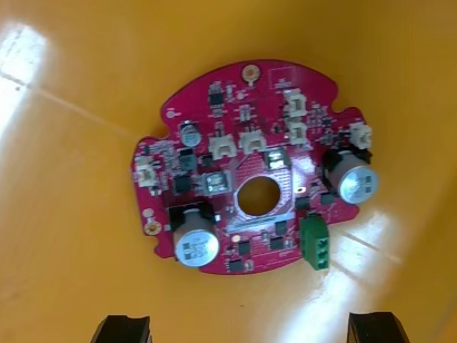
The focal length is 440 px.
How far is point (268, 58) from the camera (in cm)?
17.0
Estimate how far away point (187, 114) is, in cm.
15.3
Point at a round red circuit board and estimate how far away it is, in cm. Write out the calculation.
Position in the image: (258, 167)
Edge pixels: (133, 176), (370, 158)
Apparent size = sqrt((370 - 133)**2 + (176 - 158)**2) = 238 px
Real size ~ 8.8 cm
Depth = focal length * real size / apparent size = 440 * 8.8 / 238 = 16.3 cm
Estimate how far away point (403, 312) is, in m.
0.210
